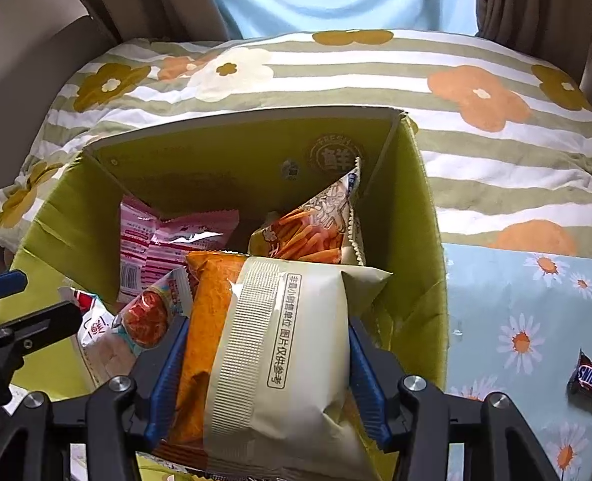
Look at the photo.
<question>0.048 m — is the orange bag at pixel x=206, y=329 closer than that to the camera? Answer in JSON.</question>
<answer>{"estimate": false}</answer>
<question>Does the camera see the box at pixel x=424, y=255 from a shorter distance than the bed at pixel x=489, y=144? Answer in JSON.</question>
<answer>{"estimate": true}</answer>
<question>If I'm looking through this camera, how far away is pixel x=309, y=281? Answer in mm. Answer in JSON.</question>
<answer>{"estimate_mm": 113}</answer>
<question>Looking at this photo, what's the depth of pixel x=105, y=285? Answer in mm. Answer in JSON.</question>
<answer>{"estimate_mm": 281}</answer>
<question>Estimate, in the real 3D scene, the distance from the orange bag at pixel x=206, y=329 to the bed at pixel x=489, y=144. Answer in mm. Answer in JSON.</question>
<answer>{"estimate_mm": 664}</answer>
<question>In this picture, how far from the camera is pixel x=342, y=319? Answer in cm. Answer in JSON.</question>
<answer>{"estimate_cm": 10.7}</answer>
